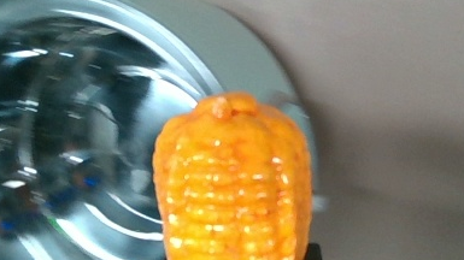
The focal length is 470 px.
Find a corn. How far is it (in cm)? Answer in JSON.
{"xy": [232, 165], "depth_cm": 11.6}
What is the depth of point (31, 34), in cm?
27.6
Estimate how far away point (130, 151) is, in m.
0.355
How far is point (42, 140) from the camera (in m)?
0.330
